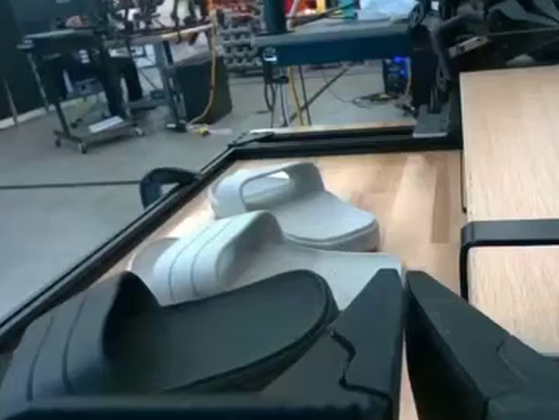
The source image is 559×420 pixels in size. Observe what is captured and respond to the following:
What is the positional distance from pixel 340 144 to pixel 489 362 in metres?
0.695

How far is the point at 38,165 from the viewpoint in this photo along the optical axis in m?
3.643

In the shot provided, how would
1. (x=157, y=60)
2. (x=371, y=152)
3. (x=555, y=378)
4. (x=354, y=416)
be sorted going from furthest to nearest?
(x=157, y=60), (x=371, y=152), (x=555, y=378), (x=354, y=416)

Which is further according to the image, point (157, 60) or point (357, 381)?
point (157, 60)

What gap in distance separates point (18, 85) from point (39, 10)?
0.711 m

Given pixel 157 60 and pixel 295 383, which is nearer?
pixel 295 383

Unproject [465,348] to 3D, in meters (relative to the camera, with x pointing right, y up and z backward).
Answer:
(0.026, -0.019, -0.067)

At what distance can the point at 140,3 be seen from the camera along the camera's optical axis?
4192mm

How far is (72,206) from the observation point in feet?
9.594

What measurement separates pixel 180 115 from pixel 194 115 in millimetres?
128

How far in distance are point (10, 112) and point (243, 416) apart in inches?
204.63

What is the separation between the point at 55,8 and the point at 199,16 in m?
1.079

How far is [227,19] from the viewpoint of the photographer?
4.309m

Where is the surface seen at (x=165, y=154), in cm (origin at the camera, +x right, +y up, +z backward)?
(-71.5, 35.8, -339.4)

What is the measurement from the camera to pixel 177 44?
4293 mm

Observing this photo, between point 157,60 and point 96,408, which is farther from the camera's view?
point 157,60

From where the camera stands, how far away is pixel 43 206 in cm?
300.5

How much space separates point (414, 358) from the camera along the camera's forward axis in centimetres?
8.7

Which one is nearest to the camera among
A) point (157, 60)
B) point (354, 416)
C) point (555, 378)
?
point (354, 416)

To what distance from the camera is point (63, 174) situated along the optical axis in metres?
3.393

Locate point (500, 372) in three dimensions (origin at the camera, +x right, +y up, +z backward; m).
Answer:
(0.027, -0.020, -0.060)

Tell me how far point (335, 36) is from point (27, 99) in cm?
434.8

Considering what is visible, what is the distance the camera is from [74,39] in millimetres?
4121
